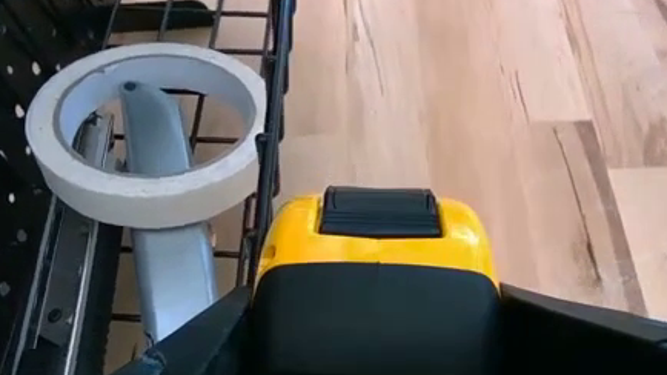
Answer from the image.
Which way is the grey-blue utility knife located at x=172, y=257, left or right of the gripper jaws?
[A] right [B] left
B
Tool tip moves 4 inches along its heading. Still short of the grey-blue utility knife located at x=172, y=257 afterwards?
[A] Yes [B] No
B
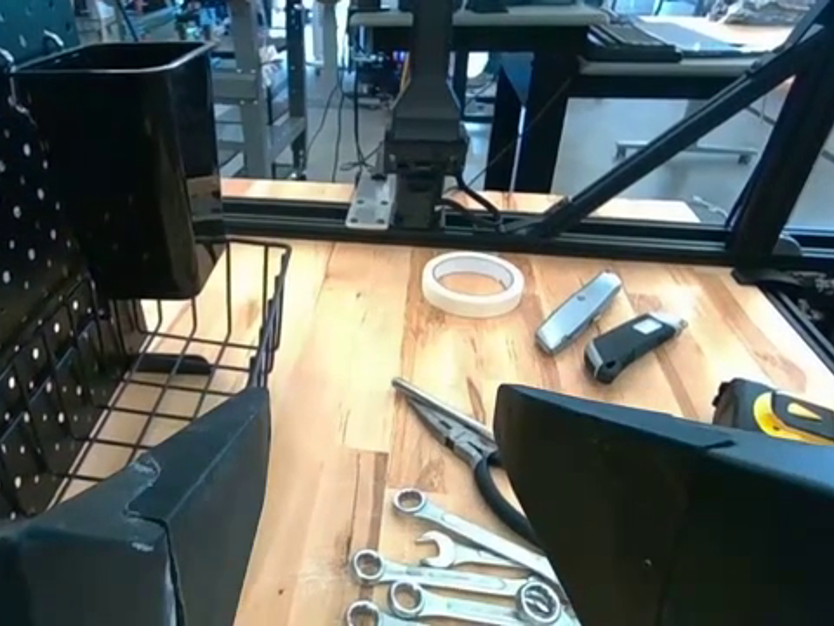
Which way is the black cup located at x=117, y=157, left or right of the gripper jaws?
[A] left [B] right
A
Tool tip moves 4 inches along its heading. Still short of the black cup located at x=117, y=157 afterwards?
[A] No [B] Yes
B
